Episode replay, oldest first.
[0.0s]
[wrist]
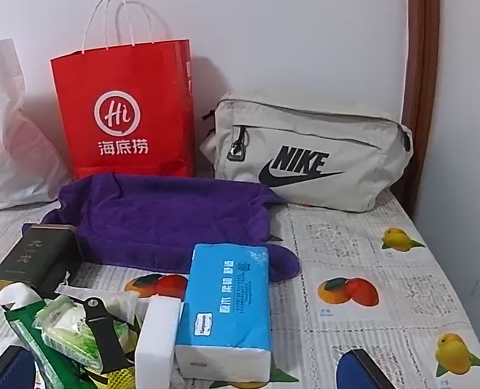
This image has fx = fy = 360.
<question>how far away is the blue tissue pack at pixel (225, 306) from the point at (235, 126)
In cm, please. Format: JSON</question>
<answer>{"value_cm": 38.1}</answer>
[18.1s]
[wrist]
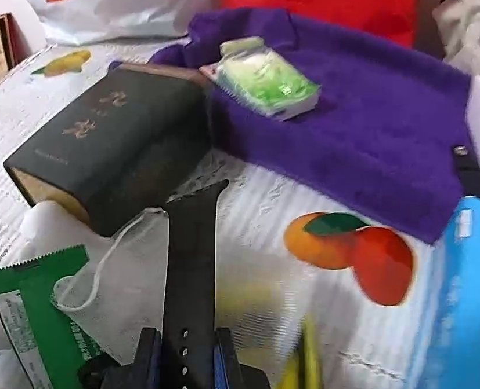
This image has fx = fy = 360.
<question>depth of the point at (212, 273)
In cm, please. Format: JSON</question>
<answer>{"value_cm": 12.1}</answer>
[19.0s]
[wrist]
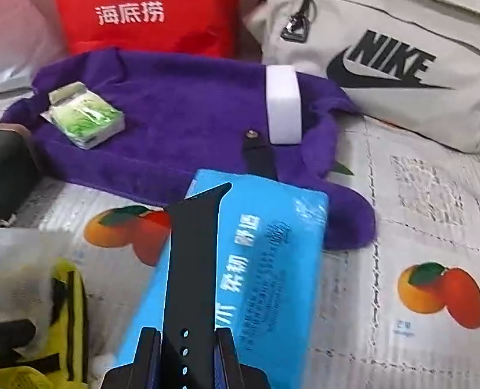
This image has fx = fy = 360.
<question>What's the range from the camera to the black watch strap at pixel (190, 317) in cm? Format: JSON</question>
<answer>{"value_cm": 11.3}</answer>
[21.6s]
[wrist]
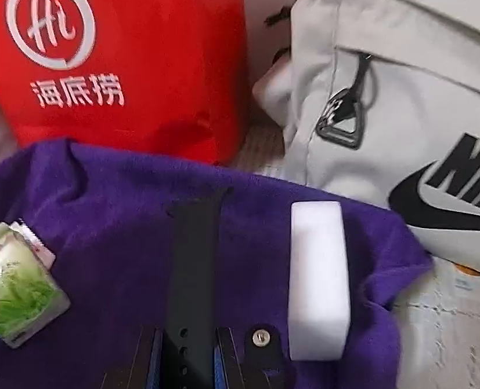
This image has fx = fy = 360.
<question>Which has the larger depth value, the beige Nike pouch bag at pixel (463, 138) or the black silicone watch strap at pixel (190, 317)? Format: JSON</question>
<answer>{"value": "beige Nike pouch bag"}</answer>
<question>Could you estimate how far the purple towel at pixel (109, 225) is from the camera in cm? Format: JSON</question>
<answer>{"value_cm": 26.9}</answer>
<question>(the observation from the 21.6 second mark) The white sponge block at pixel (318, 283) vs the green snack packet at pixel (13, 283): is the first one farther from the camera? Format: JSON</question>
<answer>{"value": false}</answer>
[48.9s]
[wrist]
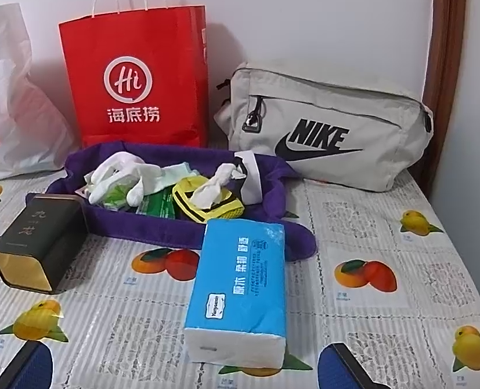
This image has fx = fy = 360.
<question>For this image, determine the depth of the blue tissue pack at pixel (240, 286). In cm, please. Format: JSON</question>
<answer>{"value_cm": 31.7}</answer>
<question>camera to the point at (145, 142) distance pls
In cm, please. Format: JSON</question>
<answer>{"value_cm": 62.2}</answer>
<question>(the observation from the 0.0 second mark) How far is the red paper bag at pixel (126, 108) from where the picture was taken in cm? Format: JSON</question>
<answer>{"value_cm": 58.9}</answer>
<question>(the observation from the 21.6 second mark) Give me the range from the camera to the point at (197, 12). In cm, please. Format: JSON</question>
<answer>{"value_cm": 20.7}</answer>
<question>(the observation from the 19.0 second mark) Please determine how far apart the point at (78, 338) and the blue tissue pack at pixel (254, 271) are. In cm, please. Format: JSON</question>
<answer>{"value_cm": 11.0}</answer>
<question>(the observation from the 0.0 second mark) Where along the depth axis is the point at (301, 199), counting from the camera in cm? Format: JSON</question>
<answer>{"value_cm": 62.2}</answer>
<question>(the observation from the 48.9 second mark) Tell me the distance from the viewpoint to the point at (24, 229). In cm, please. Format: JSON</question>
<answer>{"value_cm": 36.8}</answer>
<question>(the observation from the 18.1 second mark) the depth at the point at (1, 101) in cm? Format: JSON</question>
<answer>{"value_cm": 35.7}</answer>
